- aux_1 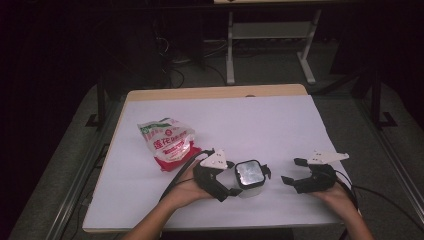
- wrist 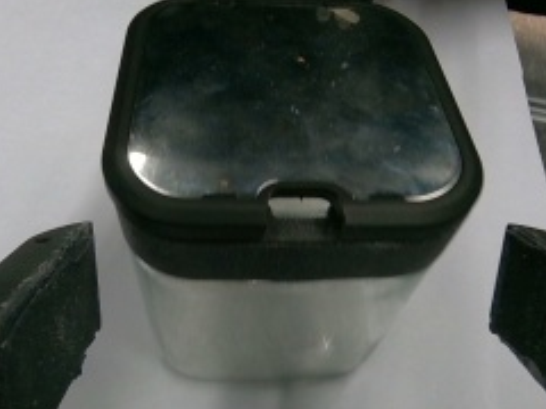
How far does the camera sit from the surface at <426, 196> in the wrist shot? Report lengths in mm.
93 millimeters.
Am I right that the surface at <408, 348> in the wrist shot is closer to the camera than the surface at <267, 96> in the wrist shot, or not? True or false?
False.
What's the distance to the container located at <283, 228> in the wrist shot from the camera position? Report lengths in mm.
90 millimeters.
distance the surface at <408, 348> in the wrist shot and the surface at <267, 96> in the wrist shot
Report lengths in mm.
104 millimeters.
